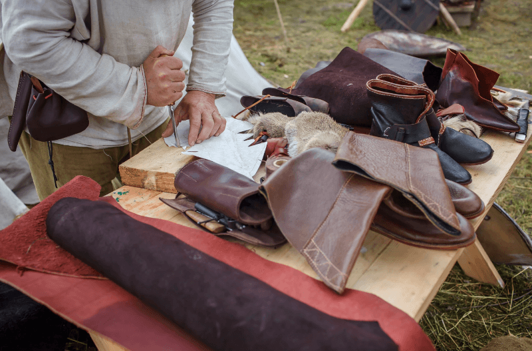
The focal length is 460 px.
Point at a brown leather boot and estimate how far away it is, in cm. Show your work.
Position in the image: (472, 92)
Edge pixels: (445, 61), (507, 131)
Span in pixels = sqrt((507 - 445)^2 + (131 - 61)^2) = 94 px
Real span: about 25.4 cm
Distance = focal length * real span / span in pixels = 460 * 25.4 / 94 = 124.3 cm
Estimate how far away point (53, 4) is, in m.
0.94
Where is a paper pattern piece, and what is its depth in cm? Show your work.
Position in the image: (225, 146)
Edge pixels: (164, 138), (261, 156)
Span in pixels = sqrt((261 - 164)^2 + (156 - 138)^2) = 99 px
Real span: about 24.8 cm
Distance = focal length * real span / span in pixels = 460 * 24.8 / 99 = 115.2 cm
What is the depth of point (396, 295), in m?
0.79
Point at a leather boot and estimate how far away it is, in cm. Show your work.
Position in the image: (450, 136)
Edge pixels: (380, 74), (485, 162)
Span in pixels = sqrt((485 - 380)^2 + (162 - 74)^2) = 137 px
Real span: about 32.2 cm
Distance = focal length * real span / span in pixels = 460 * 32.2 / 137 = 108.1 cm
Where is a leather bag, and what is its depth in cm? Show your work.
Position in the image: (223, 192)
Edge pixels: (179, 170), (271, 216)
Span in pixels = sqrt((271 - 179)^2 + (216 - 170)^2) = 103 px
Real span: about 20.4 cm
Distance = focal length * real span / span in pixels = 460 * 20.4 / 103 = 91.1 cm
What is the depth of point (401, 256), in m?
0.87
